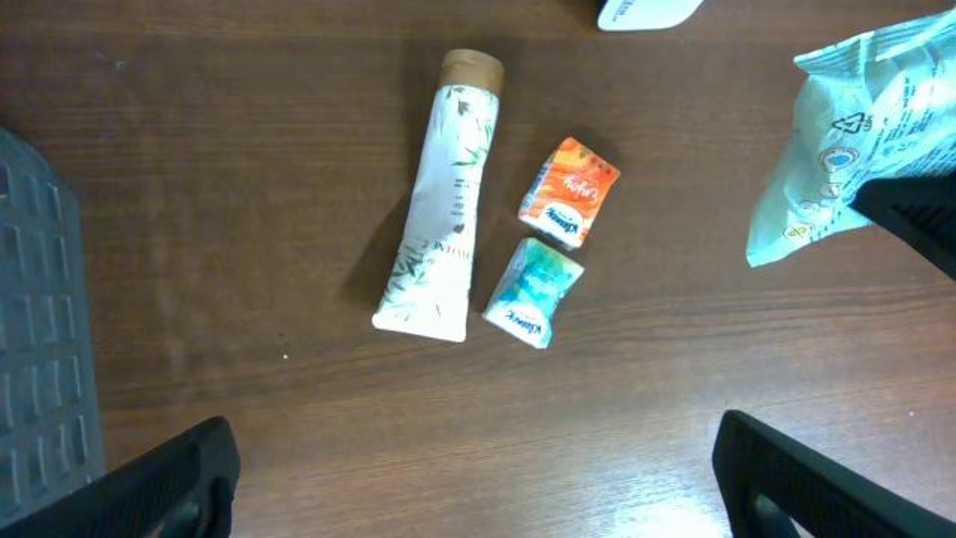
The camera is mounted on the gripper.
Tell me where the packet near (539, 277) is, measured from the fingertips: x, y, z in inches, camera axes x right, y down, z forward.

(1.8, -1.1, 10.6)

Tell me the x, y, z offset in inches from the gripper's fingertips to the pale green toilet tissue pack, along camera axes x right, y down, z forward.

(5.7, -3.6, 3.1)

